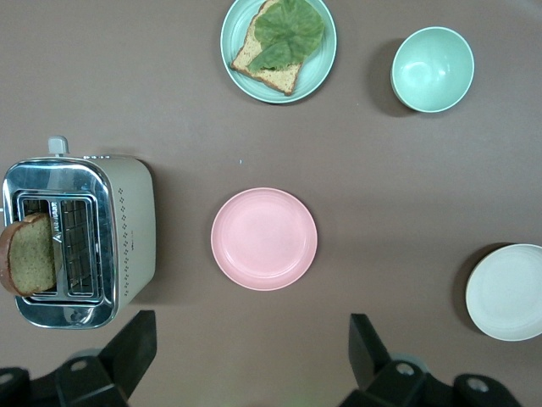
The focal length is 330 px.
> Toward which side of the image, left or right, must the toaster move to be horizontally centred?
Right
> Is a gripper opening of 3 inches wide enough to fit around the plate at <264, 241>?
No
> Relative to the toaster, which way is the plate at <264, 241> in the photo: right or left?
Right
